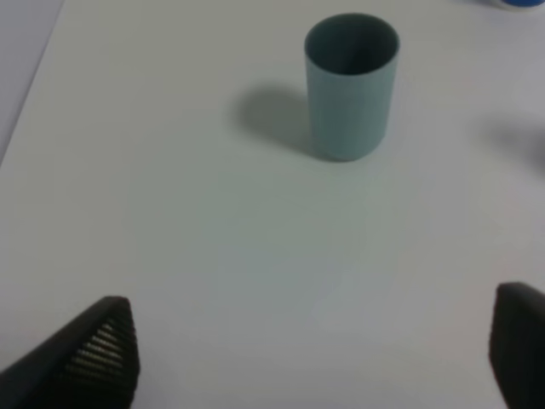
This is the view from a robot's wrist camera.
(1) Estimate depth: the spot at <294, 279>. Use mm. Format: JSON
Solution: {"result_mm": 390}
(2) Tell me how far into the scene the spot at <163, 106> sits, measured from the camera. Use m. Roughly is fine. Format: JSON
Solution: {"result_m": 0.53}
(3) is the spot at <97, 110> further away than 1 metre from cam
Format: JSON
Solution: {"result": false}
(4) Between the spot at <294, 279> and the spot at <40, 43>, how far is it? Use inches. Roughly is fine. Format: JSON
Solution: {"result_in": 16}
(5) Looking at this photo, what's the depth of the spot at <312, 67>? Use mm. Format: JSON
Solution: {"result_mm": 391}
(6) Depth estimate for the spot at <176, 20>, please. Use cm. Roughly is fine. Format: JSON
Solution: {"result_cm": 62}
